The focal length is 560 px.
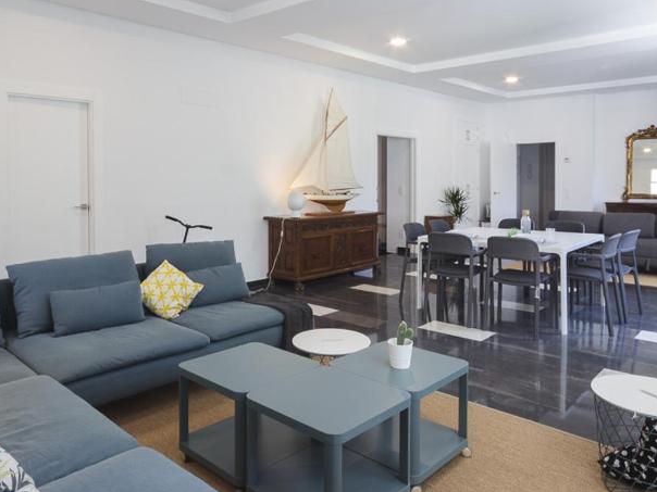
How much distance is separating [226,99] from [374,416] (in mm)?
4589

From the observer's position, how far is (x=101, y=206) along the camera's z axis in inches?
195

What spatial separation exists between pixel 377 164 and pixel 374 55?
6.63ft

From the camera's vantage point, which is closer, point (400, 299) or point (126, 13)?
point (126, 13)

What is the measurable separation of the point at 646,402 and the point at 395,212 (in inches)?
281

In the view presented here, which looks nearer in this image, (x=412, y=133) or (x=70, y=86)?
(x=70, y=86)

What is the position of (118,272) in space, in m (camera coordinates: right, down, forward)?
(-1.35, 0.16, 3.58)

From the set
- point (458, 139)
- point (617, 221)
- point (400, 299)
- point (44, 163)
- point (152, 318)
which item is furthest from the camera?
point (458, 139)

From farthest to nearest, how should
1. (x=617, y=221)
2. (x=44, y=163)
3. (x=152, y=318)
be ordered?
(x=617, y=221)
(x=44, y=163)
(x=152, y=318)

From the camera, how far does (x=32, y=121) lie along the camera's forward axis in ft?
14.8

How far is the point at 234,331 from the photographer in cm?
353

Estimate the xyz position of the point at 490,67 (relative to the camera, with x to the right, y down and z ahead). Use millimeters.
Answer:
(2172, -2421, 7491)

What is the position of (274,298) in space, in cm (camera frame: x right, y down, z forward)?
(-41, 38, 424)

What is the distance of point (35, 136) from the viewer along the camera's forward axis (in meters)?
4.56

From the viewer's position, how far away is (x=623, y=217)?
8.01m

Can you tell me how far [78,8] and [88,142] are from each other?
1.16 meters

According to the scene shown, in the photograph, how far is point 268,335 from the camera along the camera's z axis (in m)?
3.78

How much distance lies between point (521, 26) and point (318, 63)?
2.45 meters

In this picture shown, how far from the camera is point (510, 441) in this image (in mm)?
2941

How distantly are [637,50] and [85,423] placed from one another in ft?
22.4

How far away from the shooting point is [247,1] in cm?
477

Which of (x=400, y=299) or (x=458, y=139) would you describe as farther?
(x=458, y=139)

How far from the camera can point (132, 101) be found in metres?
5.12
